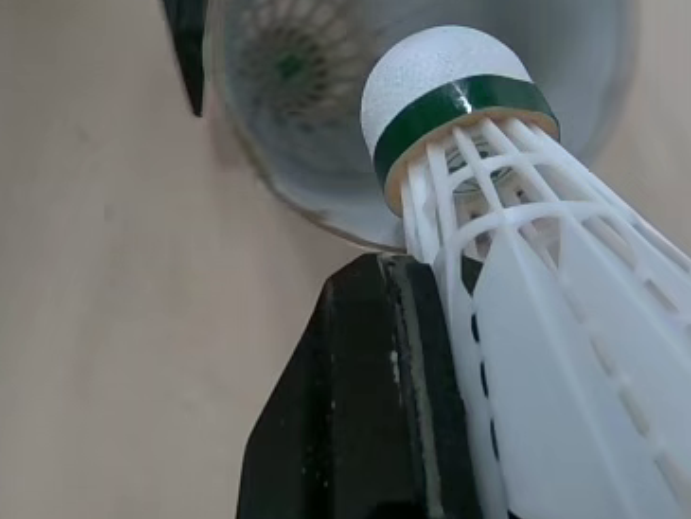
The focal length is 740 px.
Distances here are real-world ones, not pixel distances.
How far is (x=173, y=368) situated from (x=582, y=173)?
0.457 ft

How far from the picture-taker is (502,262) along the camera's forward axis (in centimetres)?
7.3

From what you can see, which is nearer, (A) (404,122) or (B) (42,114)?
(A) (404,122)

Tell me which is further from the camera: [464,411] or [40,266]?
[40,266]

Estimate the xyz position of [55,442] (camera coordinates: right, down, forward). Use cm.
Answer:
(-6.9, 4.3, 18.0)

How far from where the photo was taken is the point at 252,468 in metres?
0.067

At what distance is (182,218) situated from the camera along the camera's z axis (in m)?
0.214

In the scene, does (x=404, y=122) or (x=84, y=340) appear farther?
(x=84, y=340)

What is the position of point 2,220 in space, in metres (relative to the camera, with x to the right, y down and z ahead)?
(-0.091, -0.010, 0.196)

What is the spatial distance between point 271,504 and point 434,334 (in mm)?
20

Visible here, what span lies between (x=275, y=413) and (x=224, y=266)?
0.481ft

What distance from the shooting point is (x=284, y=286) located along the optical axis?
0.715 ft

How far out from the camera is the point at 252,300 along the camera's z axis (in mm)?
213

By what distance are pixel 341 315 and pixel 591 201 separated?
0.031m

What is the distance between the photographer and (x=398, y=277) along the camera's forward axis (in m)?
0.074

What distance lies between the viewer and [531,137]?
0.298 ft

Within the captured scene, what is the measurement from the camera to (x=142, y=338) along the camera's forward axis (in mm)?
197

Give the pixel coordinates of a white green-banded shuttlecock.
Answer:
(536, 319)
